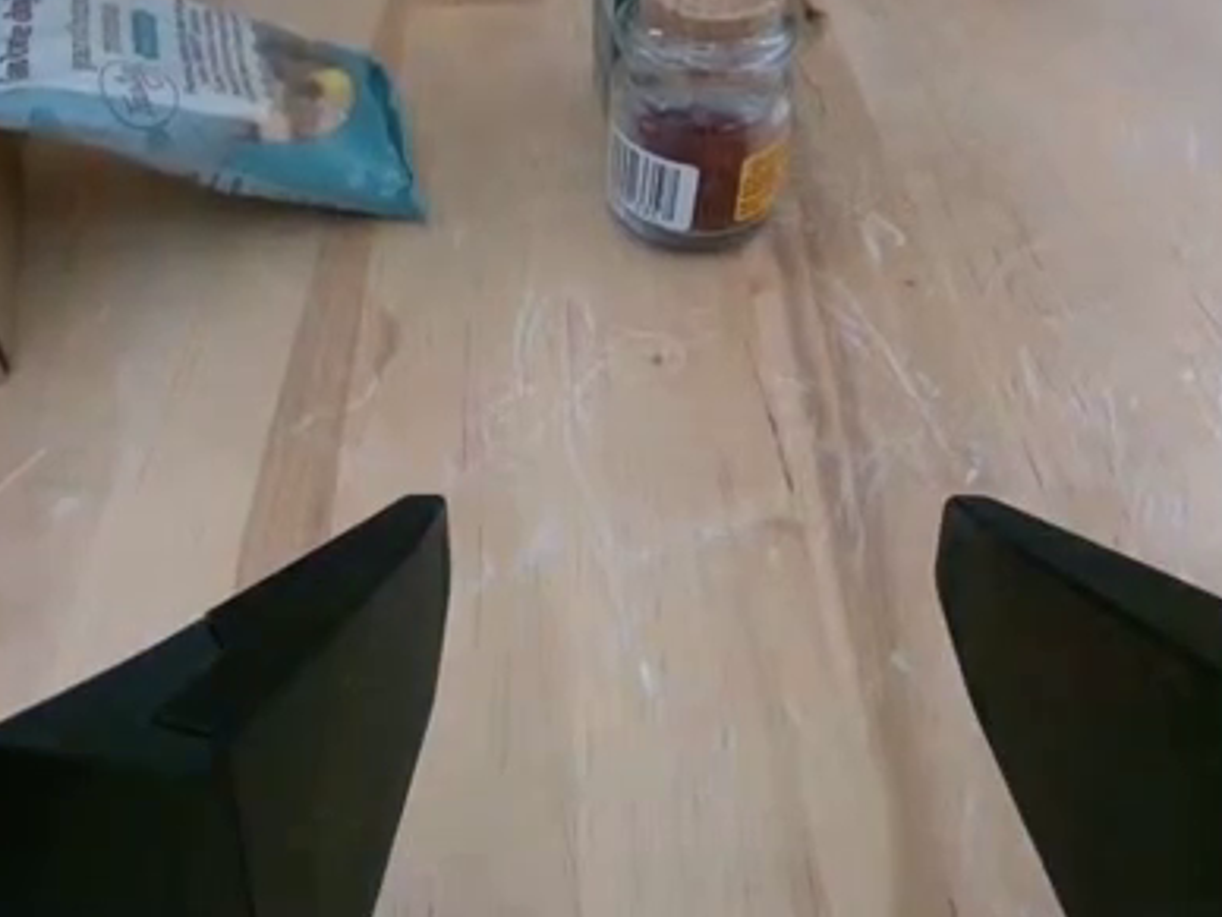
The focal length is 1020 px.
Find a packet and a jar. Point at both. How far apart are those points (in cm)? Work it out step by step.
Packet: pixel (127, 70), depth ≈ 21.5 cm
Jar: pixel (700, 89), depth ≈ 21.3 cm
Offset across the image ≈ 12.1 cm
Depth offset = 21.5 - 21.3 = 0.2 cm
Distance = √(offset across the image² + depth offset²) = √(12.1² + 0.2²) = 12.1 cm
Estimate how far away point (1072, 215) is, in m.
0.255
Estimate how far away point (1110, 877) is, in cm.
7.6
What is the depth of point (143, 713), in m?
0.062
